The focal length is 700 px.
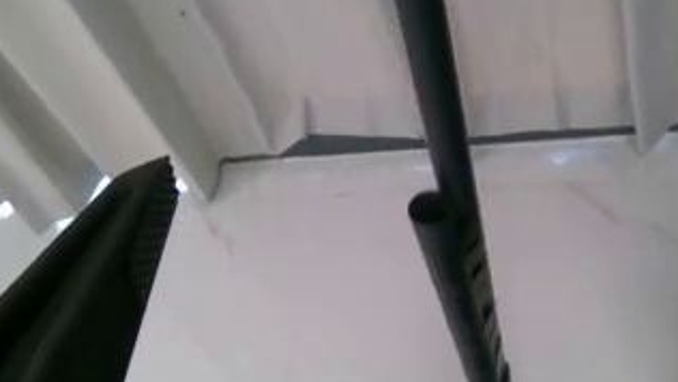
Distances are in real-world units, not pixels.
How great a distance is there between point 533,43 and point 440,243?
996mm

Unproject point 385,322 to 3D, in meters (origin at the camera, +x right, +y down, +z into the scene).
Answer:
(0.085, 0.231, 1.224)

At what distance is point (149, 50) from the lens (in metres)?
1.37

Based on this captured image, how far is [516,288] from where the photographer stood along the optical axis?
3.929 feet

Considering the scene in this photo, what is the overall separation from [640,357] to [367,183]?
62.3cm

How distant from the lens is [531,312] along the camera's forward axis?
1161mm

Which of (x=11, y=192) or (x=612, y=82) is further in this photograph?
(x=11, y=192)

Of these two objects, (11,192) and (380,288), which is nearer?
(380,288)

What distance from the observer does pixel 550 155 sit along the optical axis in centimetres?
136.2

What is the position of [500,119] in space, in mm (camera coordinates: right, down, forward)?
(333, -146, 1403)

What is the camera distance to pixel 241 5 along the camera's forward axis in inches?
52.10

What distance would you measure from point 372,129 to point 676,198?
61.8cm

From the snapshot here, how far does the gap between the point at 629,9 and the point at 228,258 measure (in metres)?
0.88

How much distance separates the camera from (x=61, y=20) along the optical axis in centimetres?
128.5

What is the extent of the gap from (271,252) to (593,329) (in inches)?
24.68

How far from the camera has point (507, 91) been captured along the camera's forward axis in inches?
54.06

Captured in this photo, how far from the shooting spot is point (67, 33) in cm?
130.6

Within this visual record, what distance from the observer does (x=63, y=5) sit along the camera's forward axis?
122.7 cm

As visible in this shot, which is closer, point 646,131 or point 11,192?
point 646,131

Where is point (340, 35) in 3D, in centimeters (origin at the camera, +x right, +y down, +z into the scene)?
(0.7, -29.7, 134.3)

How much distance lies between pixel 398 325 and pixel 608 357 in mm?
353
